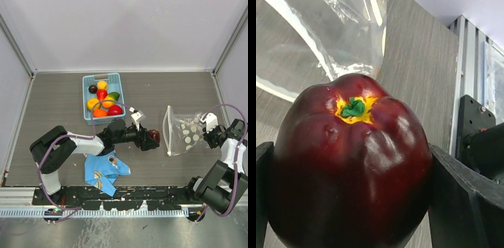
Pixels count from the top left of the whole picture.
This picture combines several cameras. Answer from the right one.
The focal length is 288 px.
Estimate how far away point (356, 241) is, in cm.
9.8
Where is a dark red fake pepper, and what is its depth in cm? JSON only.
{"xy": [351, 171], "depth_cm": 9.5}
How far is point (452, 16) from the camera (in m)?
0.57
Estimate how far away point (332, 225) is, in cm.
9.8
